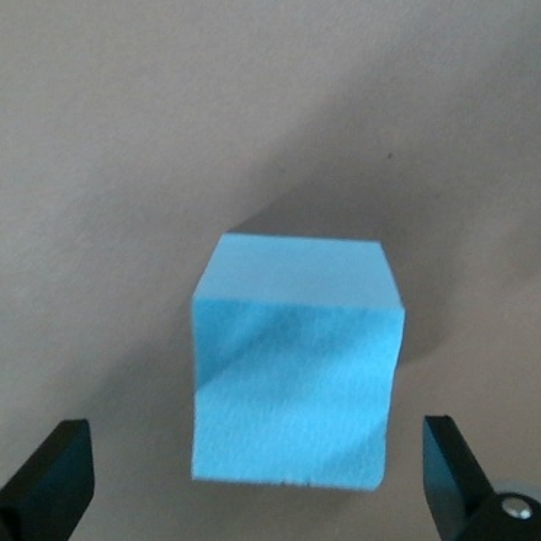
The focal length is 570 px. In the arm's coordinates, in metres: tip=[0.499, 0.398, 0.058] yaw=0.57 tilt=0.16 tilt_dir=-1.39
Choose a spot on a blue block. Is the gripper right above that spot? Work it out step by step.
Blue block: pixel (295, 373)
Going straight down, the gripper lands at: (258, 428)
Offset right in the image: about 0.012 m
Offset up in the image: about 0.026 m
Image right, in the arm's axes = (cos(yaw), sin(yaw)) = (cos(0.57), sin(0.57)) = (0.842, 0.540)
Image up, in the arm's axes = (-sin(yaw), cos(yaw)) = (-0.540, 0.842)
Move = offset right * image right + offset up * image up = 0.012 * (0.842, 0.540) + 0.026 * (-0.540, 0.842) = (-0.004, 0.028) m
Goal = tip + move = (0.499, 0.398) + (-0.004, 0.028) = (0.495, 0.426) m
Distance to move = sqrt((-0.004)^2 + 0.028^2) = 0.028 m
Lined up (within 0.02 m)? 0.028 >= 0.02, so no
